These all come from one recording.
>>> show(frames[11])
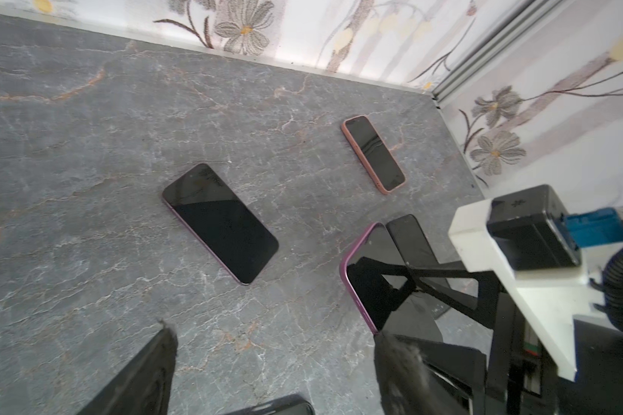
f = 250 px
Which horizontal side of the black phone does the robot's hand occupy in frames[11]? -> Right
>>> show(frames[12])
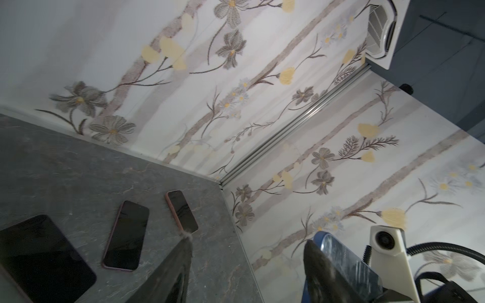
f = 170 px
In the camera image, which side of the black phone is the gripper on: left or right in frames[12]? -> Right
